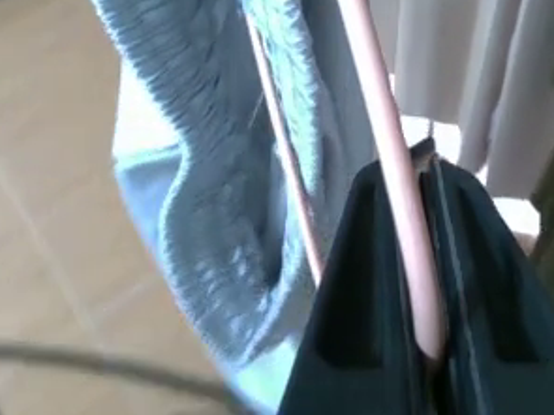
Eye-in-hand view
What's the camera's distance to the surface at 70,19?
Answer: 168 centimeters
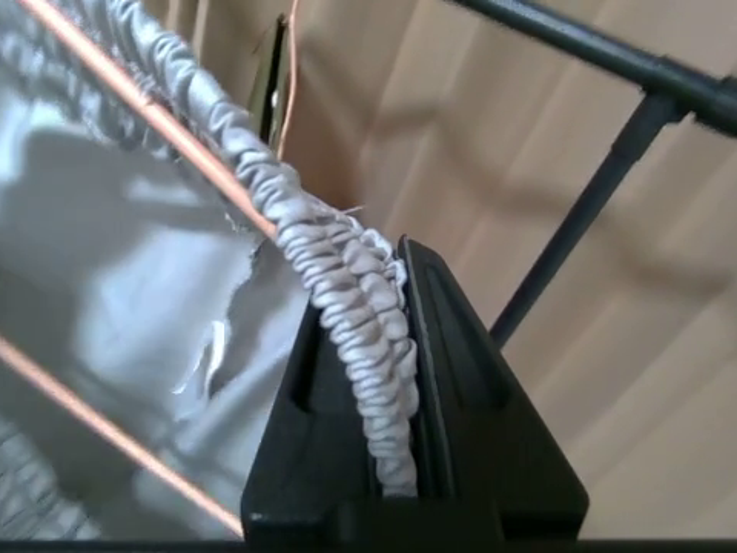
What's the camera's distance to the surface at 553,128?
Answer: 52 centimeters
